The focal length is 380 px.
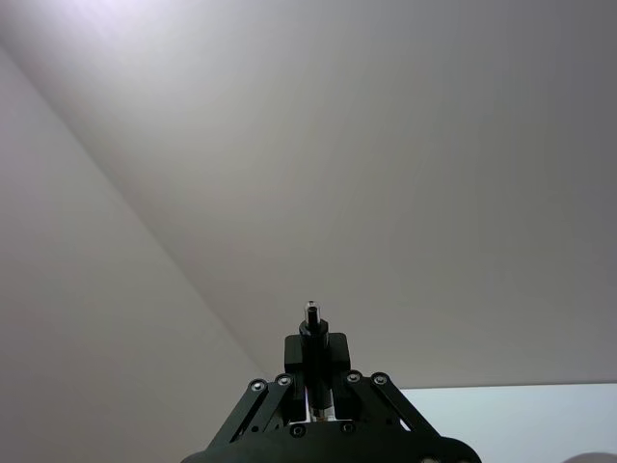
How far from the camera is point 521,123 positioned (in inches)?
16.11

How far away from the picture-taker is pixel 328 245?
66.8cm

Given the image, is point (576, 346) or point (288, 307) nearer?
point (576, 346)

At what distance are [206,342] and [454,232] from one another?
1.853 feet

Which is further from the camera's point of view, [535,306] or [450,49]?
[535,306]

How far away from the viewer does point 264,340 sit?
3.259ft

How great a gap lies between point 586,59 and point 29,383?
2.799 ft

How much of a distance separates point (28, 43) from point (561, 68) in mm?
899

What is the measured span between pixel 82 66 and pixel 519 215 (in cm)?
77.0

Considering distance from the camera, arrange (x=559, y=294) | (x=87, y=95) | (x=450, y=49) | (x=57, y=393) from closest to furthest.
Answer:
(x=450, y=49) < (x=559, y=294) < (x=57, y=393) < (x=87, y=95)

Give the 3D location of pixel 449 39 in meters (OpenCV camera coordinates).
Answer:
(0.151, -0.204, 0.398)

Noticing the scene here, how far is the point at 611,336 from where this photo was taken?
0.49 m

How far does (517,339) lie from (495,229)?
199 millimetres

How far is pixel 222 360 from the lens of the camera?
32.71 inches

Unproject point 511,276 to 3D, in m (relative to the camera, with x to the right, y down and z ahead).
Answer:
(0.282, 0.061, 0.520)

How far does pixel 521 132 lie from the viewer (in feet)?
1.36

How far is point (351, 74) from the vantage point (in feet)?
1.55

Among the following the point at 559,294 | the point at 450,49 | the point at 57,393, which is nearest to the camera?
the point at 450,49

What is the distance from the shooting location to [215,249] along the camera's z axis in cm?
85.7

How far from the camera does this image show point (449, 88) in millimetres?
427

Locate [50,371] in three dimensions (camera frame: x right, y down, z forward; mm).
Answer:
(-426, 233, 627)

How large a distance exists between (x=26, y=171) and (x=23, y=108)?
0.13 meters
